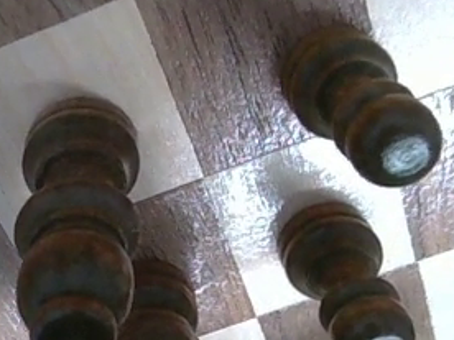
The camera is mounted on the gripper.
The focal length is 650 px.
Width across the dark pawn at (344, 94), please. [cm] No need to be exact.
1
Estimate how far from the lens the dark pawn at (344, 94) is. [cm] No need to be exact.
8
